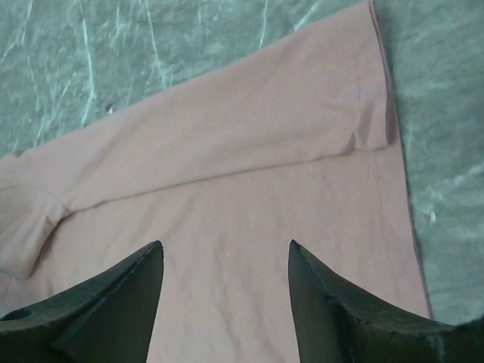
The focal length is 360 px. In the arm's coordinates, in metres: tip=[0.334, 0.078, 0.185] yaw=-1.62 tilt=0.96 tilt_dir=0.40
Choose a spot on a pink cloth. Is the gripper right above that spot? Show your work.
Pink cloth: pixel (272, 149)
Spot straight below the gripper: (344, 219)
Offset right in the picture ≈ -0.064 m
Offset up in the picture ≈ 0.061 m
Picture right, in the arm's axes = (cos(yaw), sin(yaw)) = (cos(-1.62), sin(-1.62)) = (-0.049, -0.999)
Picture up, in the arm's axes = (-sin(yaw), cos(yaw)) = (0.999, -0.049)
Move = offset right × picture right + offset up × picture up = -0.064 × (-0.049, -0.999) + 0.061 × (0.999, -0.049) = (0.064, 0.061) m
Target = tip + move = (0.334, 0.078) + (0.064, 0.061) = (0.398, 0.139) m
Distance to move = √(0.064² + 0.061²) = 0.088 m
Lined up (within 0.02 m)? 0.088 ≥ 0.02, so no
